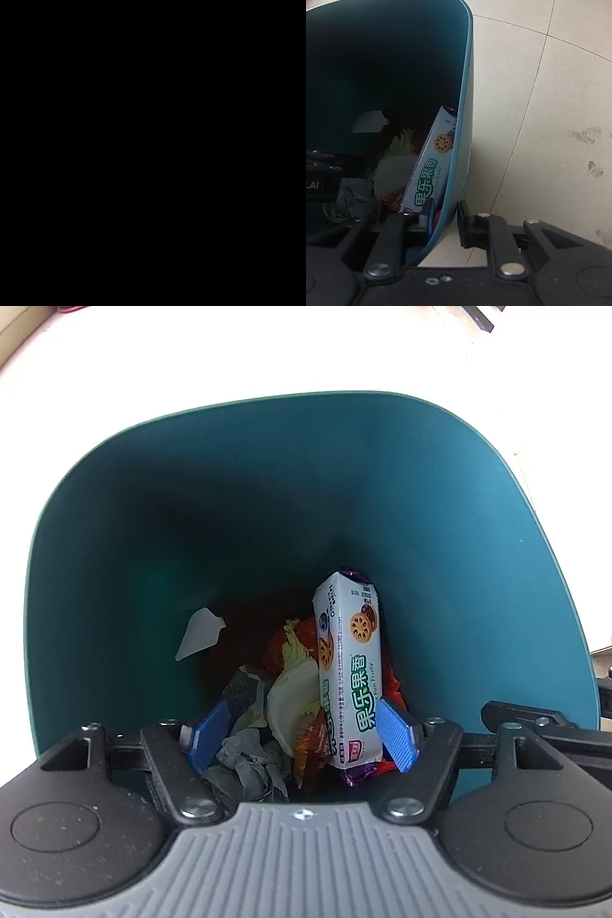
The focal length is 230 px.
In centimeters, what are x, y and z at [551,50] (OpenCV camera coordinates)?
(21.3, -23.4, 45.3)

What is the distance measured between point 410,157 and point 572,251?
295 mm

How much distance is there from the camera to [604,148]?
0.379 m

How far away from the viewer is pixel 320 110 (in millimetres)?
248

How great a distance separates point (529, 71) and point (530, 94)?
0.058 meters

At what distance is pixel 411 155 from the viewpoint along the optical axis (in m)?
0.339

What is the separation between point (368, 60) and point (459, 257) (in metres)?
0.326

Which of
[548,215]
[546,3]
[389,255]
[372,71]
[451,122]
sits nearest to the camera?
[389,255]

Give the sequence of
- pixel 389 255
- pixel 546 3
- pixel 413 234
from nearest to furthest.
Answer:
pixel 389 255 < pixel 413 234 < pixel 546 3

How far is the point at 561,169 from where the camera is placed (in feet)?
1.242

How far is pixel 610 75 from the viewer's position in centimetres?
42.2

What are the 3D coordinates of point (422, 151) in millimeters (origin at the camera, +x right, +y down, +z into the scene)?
(-50, -1, 309)

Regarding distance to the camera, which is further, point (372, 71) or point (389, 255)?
point (372, 71)

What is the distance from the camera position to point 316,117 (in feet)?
0.802

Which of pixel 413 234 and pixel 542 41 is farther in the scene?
pixel 542 41

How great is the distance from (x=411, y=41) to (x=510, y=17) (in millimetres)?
411

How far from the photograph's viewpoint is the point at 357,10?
0.558ft

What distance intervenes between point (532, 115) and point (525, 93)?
5.0cm

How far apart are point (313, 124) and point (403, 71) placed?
0.132m

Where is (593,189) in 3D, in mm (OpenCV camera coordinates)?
(246, 66, 360)

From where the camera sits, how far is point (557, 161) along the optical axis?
15.11 inches

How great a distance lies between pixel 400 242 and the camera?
7.5 cm

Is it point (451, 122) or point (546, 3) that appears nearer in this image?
point (451, 122)
